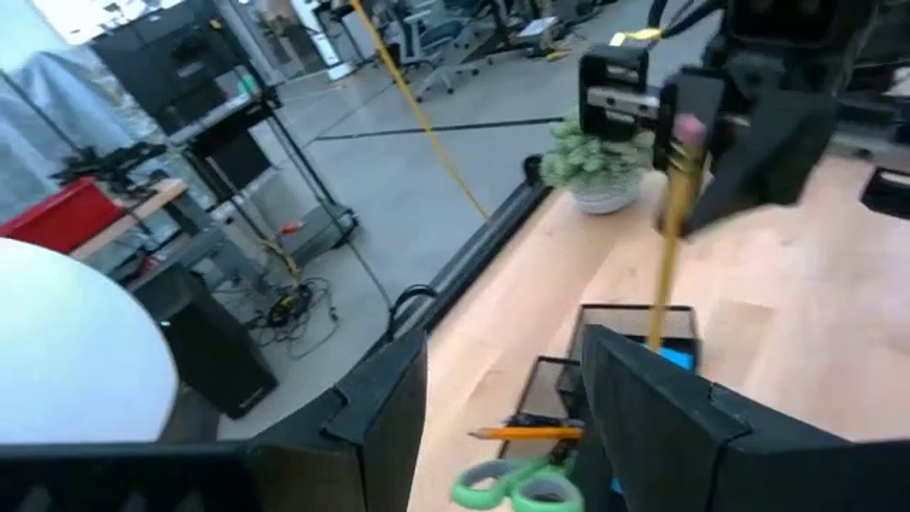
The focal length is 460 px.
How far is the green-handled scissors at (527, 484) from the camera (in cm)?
26.9
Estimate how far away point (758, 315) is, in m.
0.435
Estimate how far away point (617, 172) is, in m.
0.577
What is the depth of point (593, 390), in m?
0.097
